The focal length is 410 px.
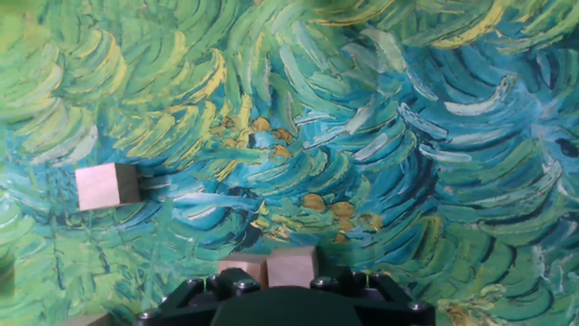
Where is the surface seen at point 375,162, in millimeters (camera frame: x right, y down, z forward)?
(59, 2, 286)

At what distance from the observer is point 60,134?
32.0 centimetres

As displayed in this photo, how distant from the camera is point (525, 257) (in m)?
0.271

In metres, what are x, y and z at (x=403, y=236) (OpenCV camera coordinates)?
(0.077, 0.053, 0.281)

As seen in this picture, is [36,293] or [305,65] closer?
[305,65]

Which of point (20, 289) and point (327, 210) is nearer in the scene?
point (327, 210)

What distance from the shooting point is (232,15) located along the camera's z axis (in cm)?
30.4

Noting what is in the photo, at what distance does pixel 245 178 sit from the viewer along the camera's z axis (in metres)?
0.298

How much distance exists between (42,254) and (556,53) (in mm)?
400

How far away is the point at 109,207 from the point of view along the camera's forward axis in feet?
1.025

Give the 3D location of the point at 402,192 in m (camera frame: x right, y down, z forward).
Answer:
(0.076, 0.023, 0.283)

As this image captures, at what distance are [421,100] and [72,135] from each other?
10.34 inches

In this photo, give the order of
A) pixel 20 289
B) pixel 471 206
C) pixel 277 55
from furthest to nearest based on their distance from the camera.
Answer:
pixel 20 289 > pixel 277 55 > pixel 471 206

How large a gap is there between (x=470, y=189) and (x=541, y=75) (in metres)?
0.089

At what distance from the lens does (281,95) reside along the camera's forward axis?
296 millimetres

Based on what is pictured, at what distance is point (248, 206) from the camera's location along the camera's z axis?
11.74 inches

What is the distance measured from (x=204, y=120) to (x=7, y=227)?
0.589 feet

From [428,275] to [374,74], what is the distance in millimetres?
143

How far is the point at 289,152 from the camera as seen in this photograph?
293 millimetres

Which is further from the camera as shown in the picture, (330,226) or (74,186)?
(74,186)

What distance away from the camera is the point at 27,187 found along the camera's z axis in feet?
1.058

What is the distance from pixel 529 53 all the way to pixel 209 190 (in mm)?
241

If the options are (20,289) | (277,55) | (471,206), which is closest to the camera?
(471,206)
